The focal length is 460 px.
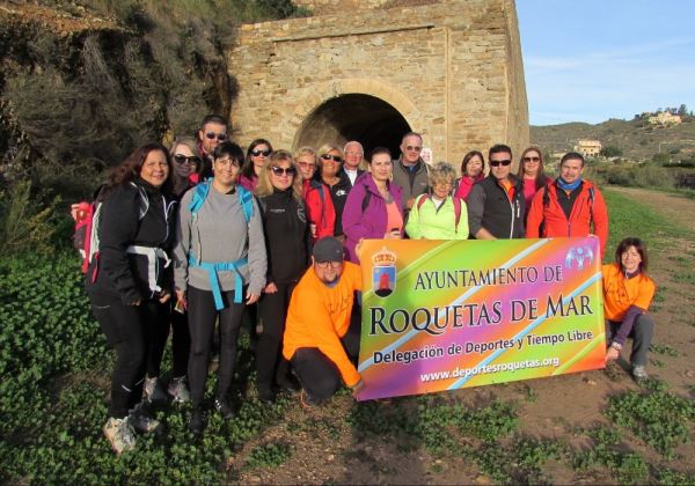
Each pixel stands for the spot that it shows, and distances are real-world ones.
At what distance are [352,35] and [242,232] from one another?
929cm

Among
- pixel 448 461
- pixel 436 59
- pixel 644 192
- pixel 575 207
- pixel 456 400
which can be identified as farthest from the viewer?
pixel 644 192

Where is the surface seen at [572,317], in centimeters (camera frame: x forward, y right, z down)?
(411, 199, 66)

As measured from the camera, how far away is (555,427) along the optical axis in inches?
134

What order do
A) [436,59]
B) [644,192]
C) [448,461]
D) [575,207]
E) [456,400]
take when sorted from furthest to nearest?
[644,192], [436,59], [575,207], [456,400], [448,461]

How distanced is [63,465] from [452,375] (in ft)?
9.16

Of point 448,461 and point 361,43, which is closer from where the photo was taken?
point 448,461

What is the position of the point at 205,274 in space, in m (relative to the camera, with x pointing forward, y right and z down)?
(3.16, -0.97, 0.22)

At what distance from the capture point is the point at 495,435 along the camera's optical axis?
3.26 m

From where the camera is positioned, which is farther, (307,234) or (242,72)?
(242,72)

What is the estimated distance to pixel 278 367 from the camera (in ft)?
12.7

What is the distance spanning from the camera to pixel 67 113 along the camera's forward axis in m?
7.31

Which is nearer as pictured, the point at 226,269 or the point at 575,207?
the point at 226,269

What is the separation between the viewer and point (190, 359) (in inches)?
128

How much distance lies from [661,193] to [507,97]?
24.1 meters

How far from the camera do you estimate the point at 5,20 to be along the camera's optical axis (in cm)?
702

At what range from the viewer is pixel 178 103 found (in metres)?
10.2

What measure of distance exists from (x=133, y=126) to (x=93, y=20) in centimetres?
210

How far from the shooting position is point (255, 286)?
3.33 metres

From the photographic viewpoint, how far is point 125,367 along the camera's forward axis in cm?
295

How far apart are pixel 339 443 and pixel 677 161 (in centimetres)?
5821

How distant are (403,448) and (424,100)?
9027 millimetres

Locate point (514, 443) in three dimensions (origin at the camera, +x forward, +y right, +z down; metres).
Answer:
(3.19, 1.15, 1.38)
